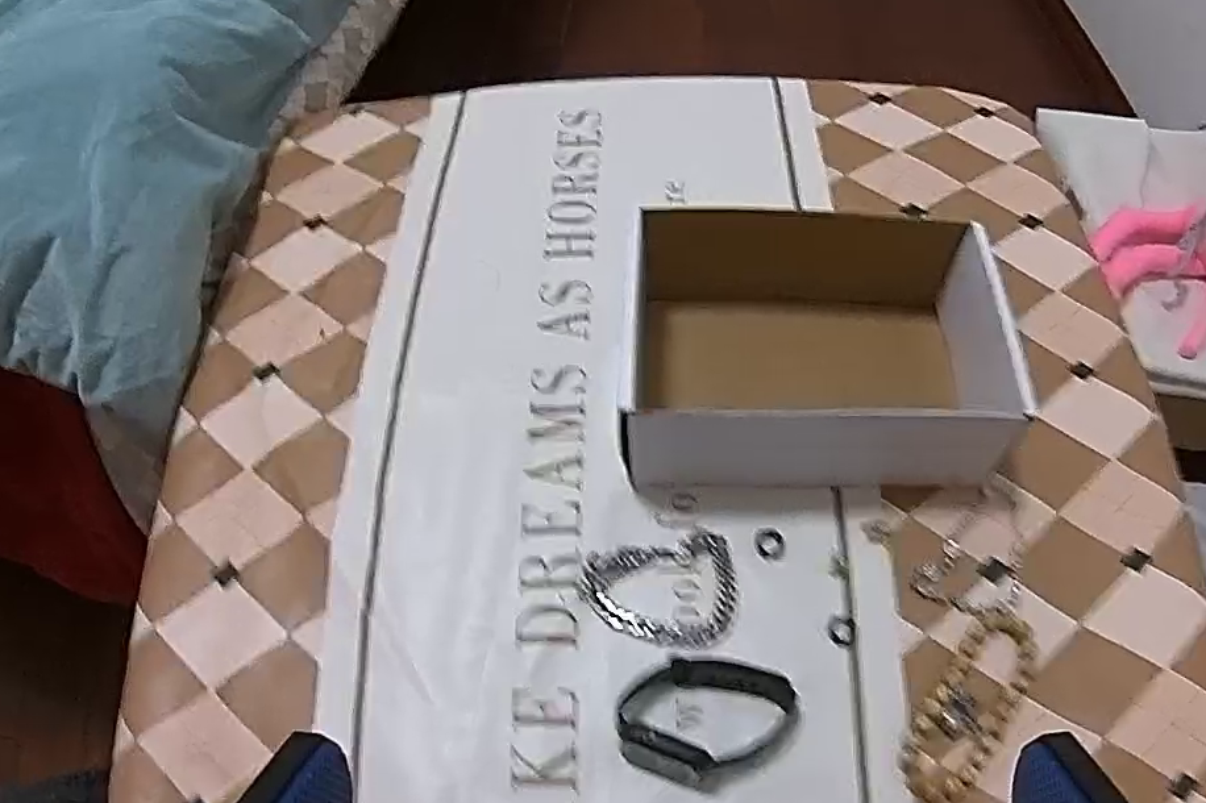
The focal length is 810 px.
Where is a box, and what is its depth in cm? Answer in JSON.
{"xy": [790, 346], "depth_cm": 42.1}
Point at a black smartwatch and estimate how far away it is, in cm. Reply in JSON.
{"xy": [658, 751], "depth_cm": 31.2}
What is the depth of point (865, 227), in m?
0.382
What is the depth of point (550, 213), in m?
0.462
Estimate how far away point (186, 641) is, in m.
0.345
